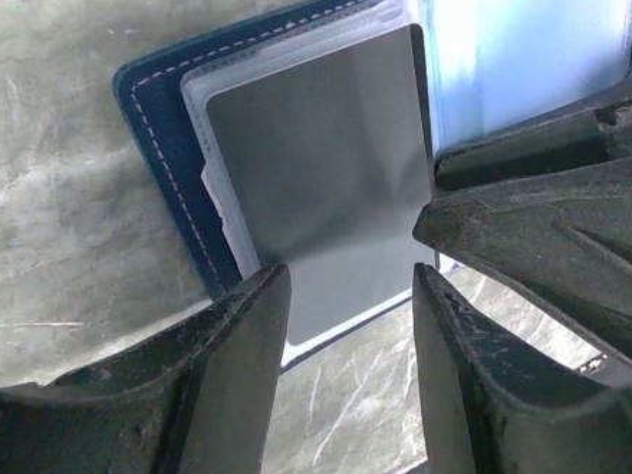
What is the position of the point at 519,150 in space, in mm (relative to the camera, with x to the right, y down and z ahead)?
(53, -23, 143)

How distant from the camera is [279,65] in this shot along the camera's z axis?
0.401 ft

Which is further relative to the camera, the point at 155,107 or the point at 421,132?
the point at 421,132

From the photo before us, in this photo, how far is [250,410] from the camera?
0.355 feet

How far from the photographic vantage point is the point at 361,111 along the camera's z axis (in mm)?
136

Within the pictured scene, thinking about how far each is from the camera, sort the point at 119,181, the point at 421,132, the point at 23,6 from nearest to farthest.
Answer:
the point at 23,6, the point at 119,181, the point at 421,132

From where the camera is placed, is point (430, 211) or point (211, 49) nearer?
point (211, 49)

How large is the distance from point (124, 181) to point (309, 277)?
0.183 ft

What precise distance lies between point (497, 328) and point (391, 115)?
0.214ft

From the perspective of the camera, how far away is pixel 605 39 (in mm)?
158

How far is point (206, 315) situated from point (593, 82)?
13.5cm

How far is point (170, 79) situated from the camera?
116mm

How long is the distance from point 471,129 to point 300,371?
0.093 m

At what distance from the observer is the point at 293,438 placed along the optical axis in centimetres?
20.2

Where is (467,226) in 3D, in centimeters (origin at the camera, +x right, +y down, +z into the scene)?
(3.7, -0.3, 13.6)

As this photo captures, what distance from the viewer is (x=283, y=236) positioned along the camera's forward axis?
5.77 inches

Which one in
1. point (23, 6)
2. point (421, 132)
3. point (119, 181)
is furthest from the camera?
point (421, 132)

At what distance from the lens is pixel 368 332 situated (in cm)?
19.3

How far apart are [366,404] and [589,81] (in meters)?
0.137

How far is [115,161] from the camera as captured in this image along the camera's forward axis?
4.90 inches

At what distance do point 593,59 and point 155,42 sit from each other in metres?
0.125

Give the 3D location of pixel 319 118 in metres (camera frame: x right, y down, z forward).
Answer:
(0.001, -0.028, 0.132)

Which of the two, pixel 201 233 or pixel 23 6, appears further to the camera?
pixel 201 233
